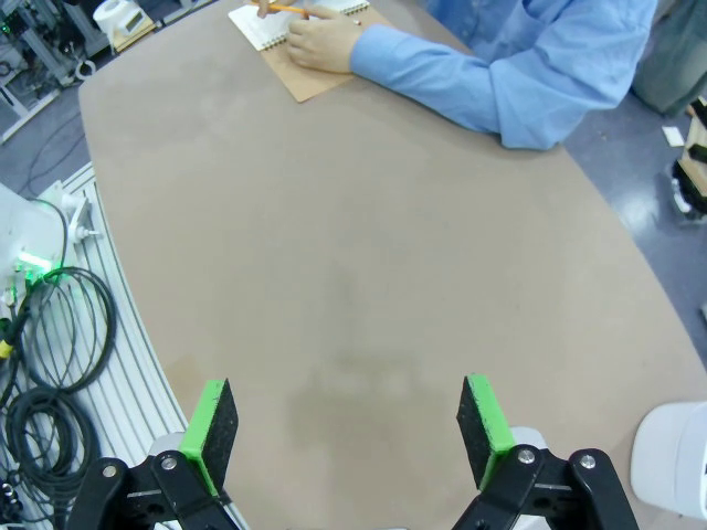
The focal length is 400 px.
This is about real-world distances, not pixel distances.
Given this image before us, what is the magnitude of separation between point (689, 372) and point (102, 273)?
3.090ft

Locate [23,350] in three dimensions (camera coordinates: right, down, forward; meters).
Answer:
(-0.615, 0.142, 0.557)

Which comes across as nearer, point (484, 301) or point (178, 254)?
point (484, 301)

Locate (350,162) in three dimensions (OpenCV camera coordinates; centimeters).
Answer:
(-0.3, -14.0, 48.9)

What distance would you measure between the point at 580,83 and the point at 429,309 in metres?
0.342

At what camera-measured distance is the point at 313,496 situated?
38.5 cm

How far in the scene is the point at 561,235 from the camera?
45.5 cm

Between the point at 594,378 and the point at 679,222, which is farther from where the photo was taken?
the point at 679,222

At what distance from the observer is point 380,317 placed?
1.429 feet

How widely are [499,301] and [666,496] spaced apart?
31.3 cm

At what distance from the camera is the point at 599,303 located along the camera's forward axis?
43.0 cm

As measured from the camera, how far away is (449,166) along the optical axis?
1.588ft

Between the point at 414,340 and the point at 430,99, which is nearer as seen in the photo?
the point at 414,340

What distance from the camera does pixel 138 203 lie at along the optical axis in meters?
0.488

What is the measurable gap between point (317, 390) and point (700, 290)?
182.3 cm

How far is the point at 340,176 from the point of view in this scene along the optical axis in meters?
0.484

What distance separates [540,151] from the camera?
0.488 metres

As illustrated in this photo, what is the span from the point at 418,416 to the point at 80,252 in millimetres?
649

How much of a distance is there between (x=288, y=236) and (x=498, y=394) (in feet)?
0.980

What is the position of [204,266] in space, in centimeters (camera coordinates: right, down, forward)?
(-17.7, -1.0, 45.9)

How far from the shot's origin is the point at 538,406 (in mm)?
401
